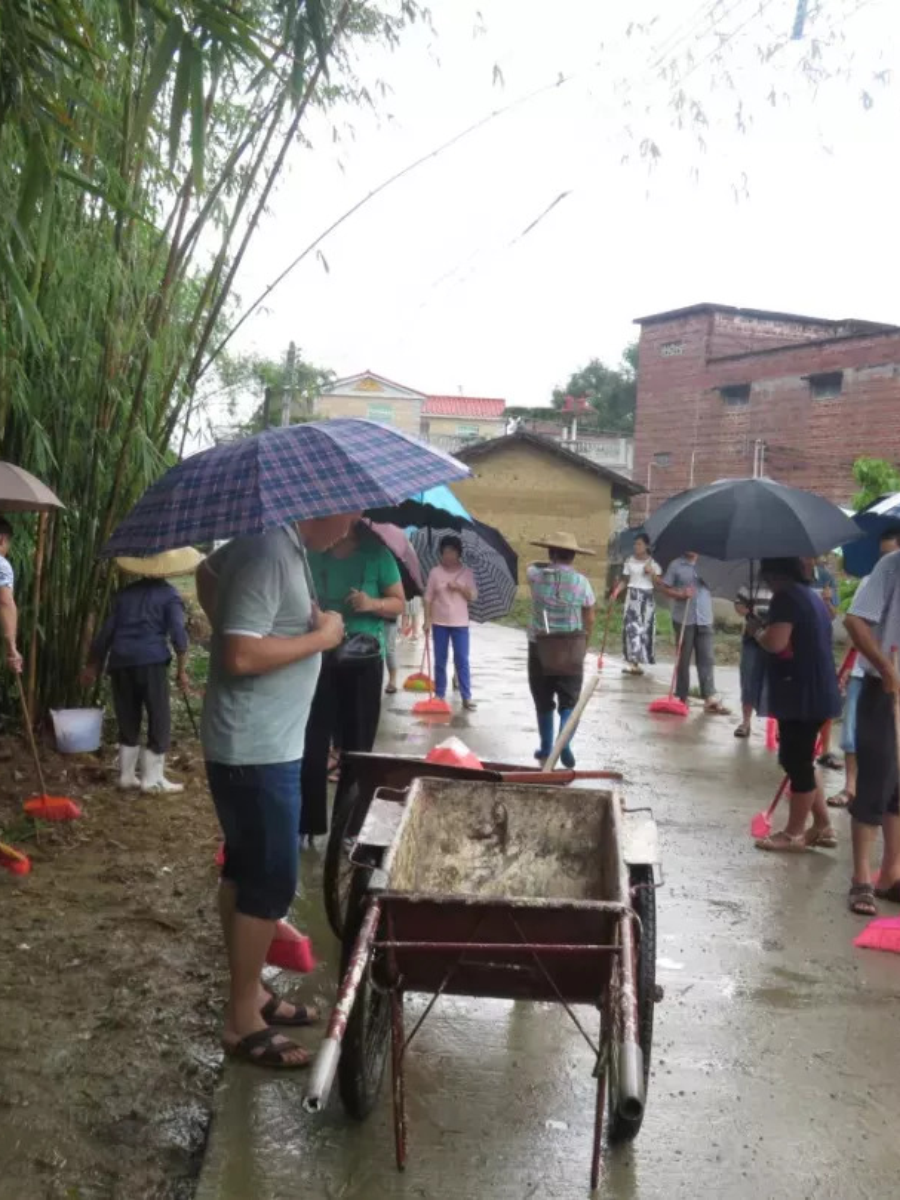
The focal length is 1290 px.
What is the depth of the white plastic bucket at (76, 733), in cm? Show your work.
Edge pixels: (52, 730), (102, 730)
True size ≈ 27.3 cm
Size in the image = 102 − 52 = 50 px
Distance = focal length × true size ÷ size in the image = 1290 × 27.3 ÷ 50 = 704.3 cm
